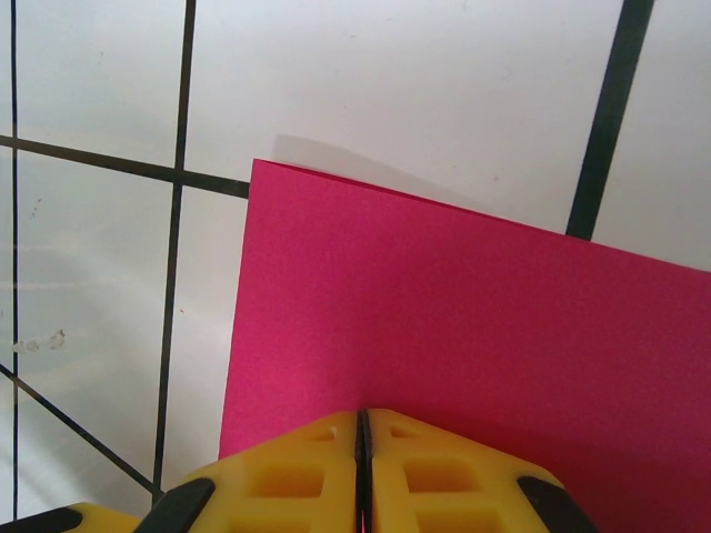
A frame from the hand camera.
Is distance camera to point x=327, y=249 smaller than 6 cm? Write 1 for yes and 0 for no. 0
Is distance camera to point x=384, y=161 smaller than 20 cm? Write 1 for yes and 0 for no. 1
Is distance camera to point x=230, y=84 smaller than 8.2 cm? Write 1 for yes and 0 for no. 0
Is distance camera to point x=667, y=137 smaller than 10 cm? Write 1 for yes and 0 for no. 1
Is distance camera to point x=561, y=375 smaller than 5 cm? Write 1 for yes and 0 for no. 0
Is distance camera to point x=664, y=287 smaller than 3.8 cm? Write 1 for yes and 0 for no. 0
